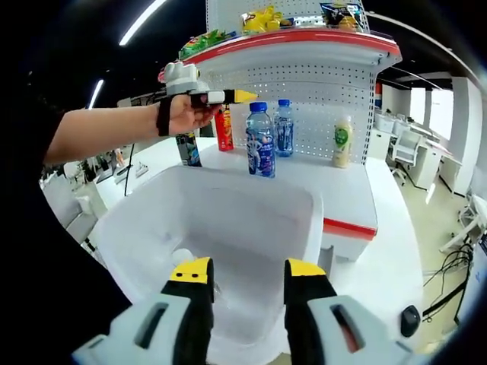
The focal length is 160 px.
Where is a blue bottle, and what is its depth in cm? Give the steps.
Position in the image: (261, 152)
Endpoints: (247, 140), (273, 139)
Span in the image = sqrt((273 - 247)^2 + (140 - 139)^2) = 26 px
Actual span ≈ 6.1 cm
Depth = focal length * actual span / span in the image = 160 * 6.1 / 26 = 37.5 cm
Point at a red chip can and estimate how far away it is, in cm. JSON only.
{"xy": [222, 117], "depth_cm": 60.2}
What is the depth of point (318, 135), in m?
0.558
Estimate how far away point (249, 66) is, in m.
0.519
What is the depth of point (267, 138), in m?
0.359
